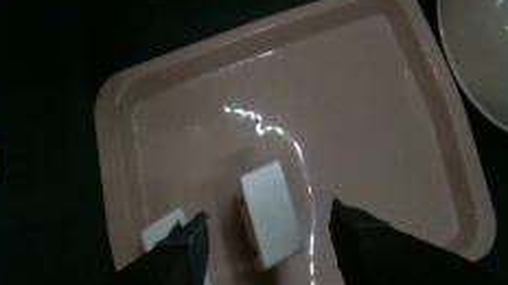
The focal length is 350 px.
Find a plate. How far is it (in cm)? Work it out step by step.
Location: (355, 99)
Opposite edges: (116, 264), (463, 107)
Span in pixels = √((463 − 116)² + (264 − 107)²) = 381 px
Actual span ≈ 23.1 cm
Distance from the camera = focal length × actual span ÷ span in pixels = 350 × 23.1 ÷ 381 = 21.2 cm
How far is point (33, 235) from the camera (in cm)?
19.0
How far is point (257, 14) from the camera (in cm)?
23.4
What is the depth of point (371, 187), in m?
0.222
